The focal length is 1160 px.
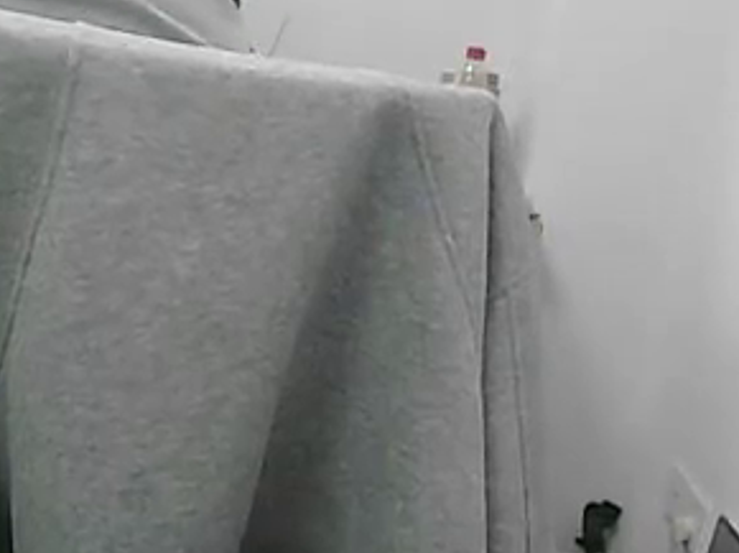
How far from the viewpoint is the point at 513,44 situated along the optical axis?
230.9 centimetres

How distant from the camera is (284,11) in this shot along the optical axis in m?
2.270

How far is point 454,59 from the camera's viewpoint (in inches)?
91.37

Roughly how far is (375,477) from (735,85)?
1.632 m

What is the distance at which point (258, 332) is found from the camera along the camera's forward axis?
0.713 meters

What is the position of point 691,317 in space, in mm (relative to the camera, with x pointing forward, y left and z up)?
(2206, -619, -78)

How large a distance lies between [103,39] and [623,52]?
1.736 meters

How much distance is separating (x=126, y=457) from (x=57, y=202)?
0.159 meters

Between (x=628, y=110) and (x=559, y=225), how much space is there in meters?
0.269

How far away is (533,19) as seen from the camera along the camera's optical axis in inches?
90.35

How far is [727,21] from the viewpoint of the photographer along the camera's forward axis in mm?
2185

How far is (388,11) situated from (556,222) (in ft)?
1.789

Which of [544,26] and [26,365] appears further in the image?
[544,26]

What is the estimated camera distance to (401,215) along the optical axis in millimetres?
732

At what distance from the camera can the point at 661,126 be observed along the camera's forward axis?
2.253 m

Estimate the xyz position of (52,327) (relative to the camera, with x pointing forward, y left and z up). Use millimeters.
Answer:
(692, 186, -30)

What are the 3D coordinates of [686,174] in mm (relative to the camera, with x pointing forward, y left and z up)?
(2256, -625, 201)

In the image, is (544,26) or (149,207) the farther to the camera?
(544,26)

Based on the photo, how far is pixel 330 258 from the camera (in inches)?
28.62

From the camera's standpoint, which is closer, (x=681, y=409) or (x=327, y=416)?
(x=327, y=416)

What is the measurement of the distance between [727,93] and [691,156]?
0.139 meters
